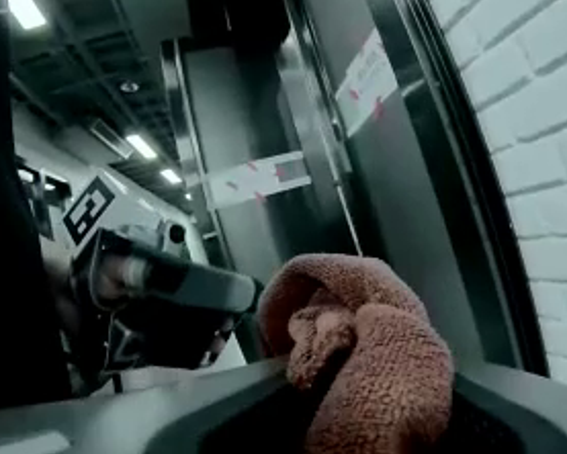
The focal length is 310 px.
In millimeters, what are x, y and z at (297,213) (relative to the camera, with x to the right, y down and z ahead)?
(100, -95, 2263)

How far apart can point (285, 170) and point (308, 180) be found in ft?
0.597

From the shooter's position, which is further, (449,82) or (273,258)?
(273,258)

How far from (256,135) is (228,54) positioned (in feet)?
2.462

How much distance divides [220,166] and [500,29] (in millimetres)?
2104

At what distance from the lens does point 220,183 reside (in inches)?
87.23

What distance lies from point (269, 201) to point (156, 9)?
2011 mm

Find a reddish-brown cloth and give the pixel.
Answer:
(367, 379)

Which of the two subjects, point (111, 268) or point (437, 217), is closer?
point (111, 268)

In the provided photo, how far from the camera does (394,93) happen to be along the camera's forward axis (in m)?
0.833

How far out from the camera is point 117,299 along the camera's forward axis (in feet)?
0.791

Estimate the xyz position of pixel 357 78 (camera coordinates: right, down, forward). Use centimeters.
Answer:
(25.1, -55.0, 104.4)

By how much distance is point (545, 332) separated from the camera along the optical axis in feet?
1.068

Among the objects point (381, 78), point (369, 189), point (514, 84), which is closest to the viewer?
point (514, 84)

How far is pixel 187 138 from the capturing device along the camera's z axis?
2218 millimetres

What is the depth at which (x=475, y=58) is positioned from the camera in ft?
1.032

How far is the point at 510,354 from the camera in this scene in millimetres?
359

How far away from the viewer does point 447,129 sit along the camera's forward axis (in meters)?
0.365
